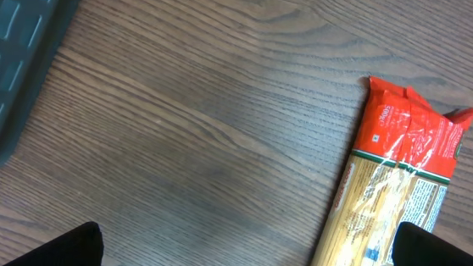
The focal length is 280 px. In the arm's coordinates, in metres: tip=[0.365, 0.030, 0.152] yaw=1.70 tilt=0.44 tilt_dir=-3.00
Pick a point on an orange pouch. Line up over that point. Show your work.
Orange pouch: at (405, 152)
Going straight down, the gripper lands at: (242, 173)
Gap right in the picture ≈ 0.131 m
Gap up in the picture ≈ 0.024 m
Picture right, in the arm's axes = (cos(yaw), sin(yaw)) = (cos(1.70), sin(1.70)) = (-0.129, 0.992)
Picture up, in the arm's axes = (-sin(yaw), cos(yaw)) = (-0.992, -0.129)
Move = gap right × picture right + gap up × picture up = 0.131 × (-0.129, 0.992) + 0.024 × (-0.992, -0.129) = (-0.041, 0.127) m
New position = tip + move = (0.365, 0.030) + (-0.041, 0.127) = (0.324, 0.157) m
Length of the move = √((-0.041)² + 0.127²) = 0.133 m
Lined up already (within 0.02 m)? 0.133 ≥ 0.02, so no
